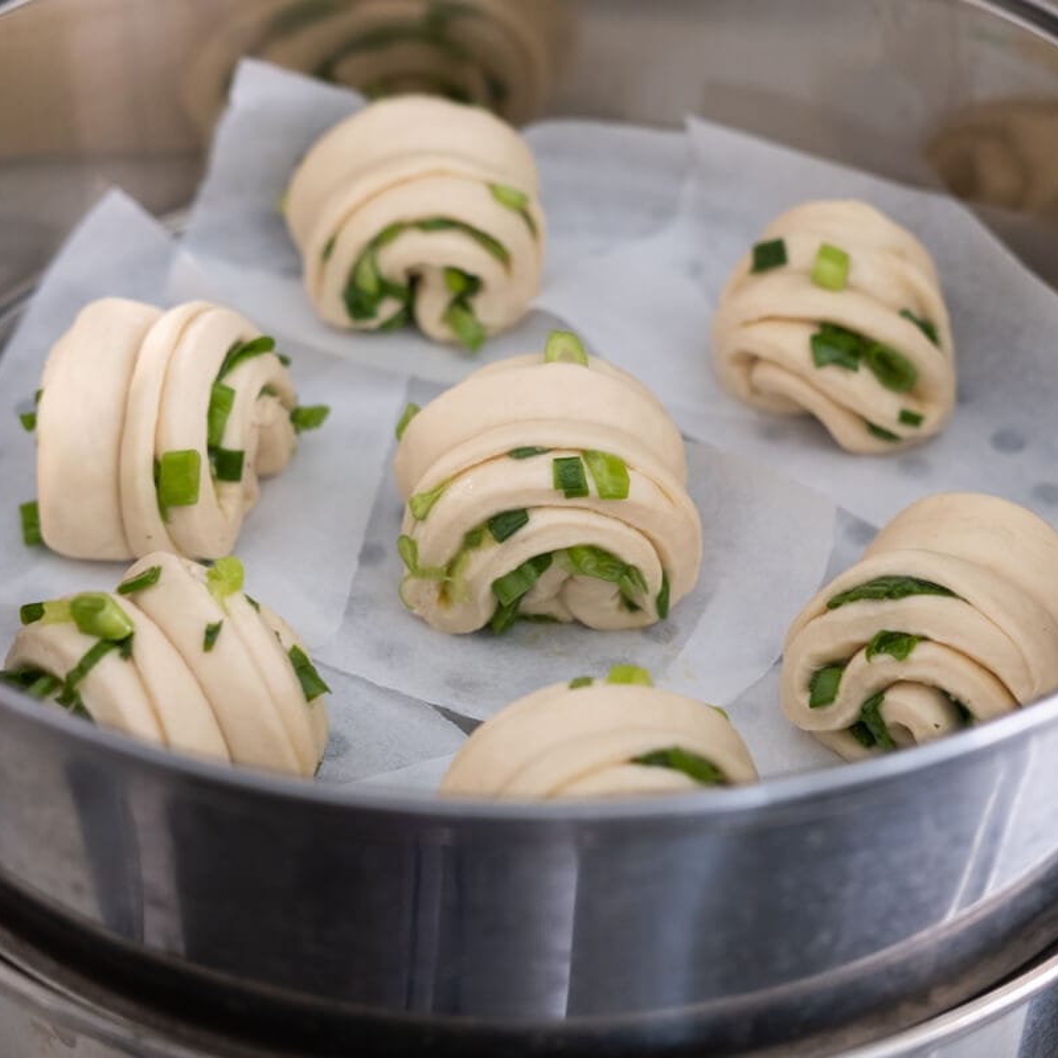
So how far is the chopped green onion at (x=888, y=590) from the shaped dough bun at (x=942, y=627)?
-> 14 mm.
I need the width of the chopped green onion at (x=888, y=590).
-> 5 mm.
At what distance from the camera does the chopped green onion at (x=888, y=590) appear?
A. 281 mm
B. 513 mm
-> B
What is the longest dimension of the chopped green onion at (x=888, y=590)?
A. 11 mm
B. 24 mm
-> B
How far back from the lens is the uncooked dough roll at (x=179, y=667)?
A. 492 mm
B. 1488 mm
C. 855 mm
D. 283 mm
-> A
